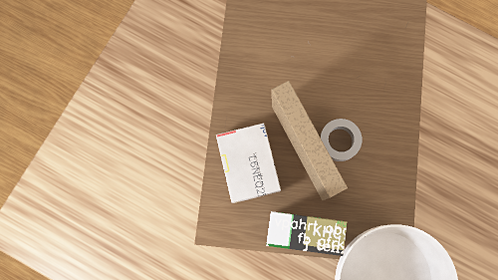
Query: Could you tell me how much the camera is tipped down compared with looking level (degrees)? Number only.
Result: 81
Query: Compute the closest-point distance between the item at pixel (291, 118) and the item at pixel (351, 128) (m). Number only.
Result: 0.007
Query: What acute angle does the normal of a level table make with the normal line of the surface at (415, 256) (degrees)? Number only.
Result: 1
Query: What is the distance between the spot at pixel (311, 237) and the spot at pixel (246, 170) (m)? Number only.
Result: 0.144
